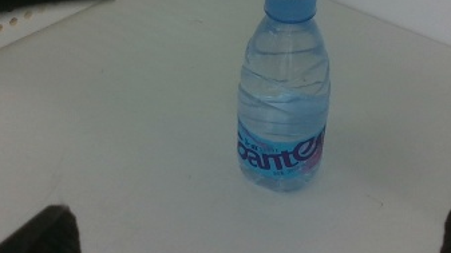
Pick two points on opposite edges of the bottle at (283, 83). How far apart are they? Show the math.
Real size ≈ 5.7 cm
Edge pixels: (240, 83), (329, 85)
Apparent size = sqrt((329 - 240)^2 + (85 - 83)^2) = 89 px
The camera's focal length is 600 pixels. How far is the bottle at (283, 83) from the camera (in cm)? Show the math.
Distance from the camera = focal length * real size / apparent size = 600 * 5.7 / 89 = 38.4 cm
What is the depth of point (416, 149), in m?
0.495
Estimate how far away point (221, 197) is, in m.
0.462
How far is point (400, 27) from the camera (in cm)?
61.8
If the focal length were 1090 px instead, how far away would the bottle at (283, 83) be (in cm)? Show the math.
Distance from the camera = focal length * real size / apparent size = 1090 * 5.7 / 89 = 69.8 cm
